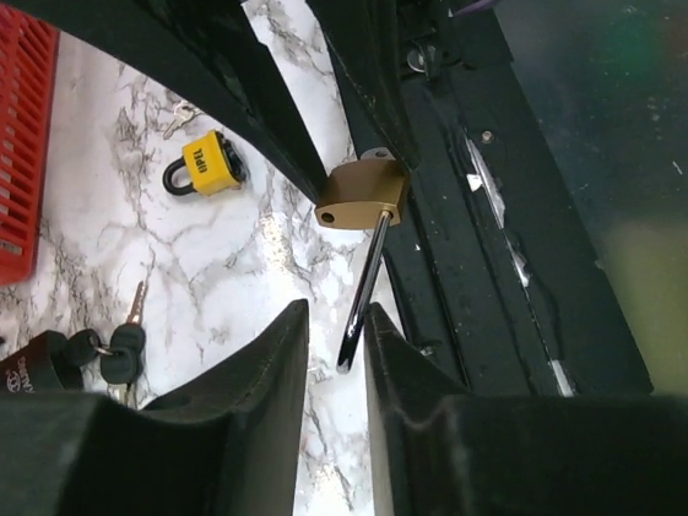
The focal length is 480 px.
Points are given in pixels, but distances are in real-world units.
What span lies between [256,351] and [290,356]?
1.7cm

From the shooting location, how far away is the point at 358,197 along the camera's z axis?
160 millimetres

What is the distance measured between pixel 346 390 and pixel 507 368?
11.9 centimetres

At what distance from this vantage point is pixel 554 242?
37.2 cm

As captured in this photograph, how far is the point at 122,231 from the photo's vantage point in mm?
423

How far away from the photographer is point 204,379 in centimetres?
9.0

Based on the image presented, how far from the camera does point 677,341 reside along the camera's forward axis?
338 millimetres

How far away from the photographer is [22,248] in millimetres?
404

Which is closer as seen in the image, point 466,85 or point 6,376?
point 6,376

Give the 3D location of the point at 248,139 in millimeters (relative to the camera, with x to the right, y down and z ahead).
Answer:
(-30, -37, 151)

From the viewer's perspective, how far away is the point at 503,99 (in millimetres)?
418

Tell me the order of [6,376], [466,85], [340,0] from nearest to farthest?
[340,0], [6,376], [466,85]

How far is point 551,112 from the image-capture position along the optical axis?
1.342 ft

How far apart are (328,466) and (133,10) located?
0.312 meters

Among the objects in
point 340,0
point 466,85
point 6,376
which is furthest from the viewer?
point 466,85

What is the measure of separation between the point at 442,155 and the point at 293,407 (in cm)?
32.7

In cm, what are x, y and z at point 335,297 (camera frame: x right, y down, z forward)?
(-0.7, 3.1, 38.2)

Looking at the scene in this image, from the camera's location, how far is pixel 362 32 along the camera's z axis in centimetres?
12.7

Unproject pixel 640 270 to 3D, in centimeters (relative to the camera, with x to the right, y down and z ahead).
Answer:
(22.6, 0.9, 35.8)

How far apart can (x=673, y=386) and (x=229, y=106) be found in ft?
1.157

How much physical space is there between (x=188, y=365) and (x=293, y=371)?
0.905 ft

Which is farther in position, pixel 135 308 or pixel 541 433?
pixel 135 308

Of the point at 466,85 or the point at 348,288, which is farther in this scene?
the point at 466,85
